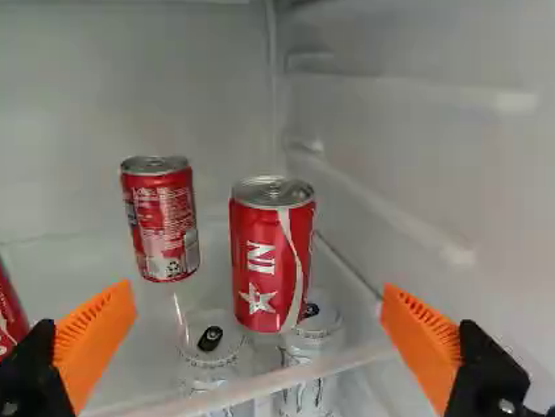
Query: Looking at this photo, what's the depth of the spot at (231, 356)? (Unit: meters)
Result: 0.229 m
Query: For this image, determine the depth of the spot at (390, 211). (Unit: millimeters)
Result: 240 mm
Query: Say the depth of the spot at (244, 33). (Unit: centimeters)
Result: 35.8 cm
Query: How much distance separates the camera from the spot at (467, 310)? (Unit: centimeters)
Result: 18.9 cm
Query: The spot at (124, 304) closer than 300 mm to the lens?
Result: yes
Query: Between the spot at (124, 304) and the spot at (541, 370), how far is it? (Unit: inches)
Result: 8.4 in
